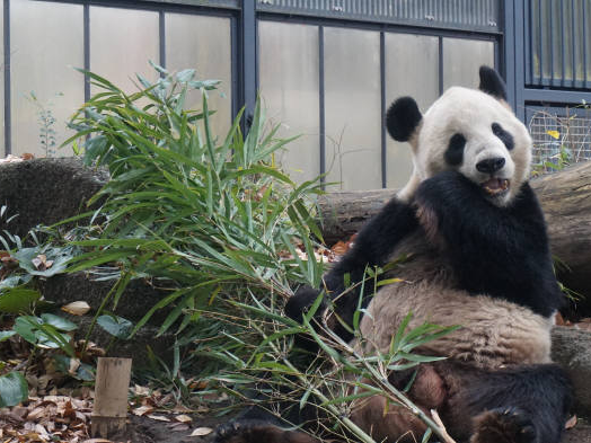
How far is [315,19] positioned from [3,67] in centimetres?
318

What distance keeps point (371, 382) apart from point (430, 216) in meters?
0.62

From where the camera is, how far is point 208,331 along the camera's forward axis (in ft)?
12.0

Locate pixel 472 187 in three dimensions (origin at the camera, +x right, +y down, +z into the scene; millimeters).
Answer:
(642, -123, 3039)

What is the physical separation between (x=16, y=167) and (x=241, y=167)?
149cm

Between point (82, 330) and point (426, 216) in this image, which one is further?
point (82, 330)

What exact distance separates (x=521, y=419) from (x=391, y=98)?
708 centimetres

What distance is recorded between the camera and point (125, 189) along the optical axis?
150 inches

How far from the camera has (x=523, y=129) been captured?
3222 millimetres

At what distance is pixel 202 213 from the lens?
3.32m

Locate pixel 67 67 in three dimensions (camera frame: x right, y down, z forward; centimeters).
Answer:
(-220, -149, 825)

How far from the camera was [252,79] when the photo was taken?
865 centimetres

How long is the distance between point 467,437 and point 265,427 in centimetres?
66

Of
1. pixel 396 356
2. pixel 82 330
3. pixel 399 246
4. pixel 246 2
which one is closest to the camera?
pixel 396 356

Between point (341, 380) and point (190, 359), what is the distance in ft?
3.92

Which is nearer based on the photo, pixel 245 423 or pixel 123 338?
pixel 245 423

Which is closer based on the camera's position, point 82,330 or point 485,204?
point 485,204

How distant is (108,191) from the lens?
3.68 m

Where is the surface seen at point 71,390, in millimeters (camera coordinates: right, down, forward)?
(-947, 716, 3612)

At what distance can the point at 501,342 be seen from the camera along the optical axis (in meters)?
2.90

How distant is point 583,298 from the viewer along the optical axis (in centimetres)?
418

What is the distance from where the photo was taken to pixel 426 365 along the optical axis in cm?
286

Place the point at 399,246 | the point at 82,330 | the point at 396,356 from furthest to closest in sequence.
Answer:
the point at 82,330, the point at 399,246, the point at 396,356
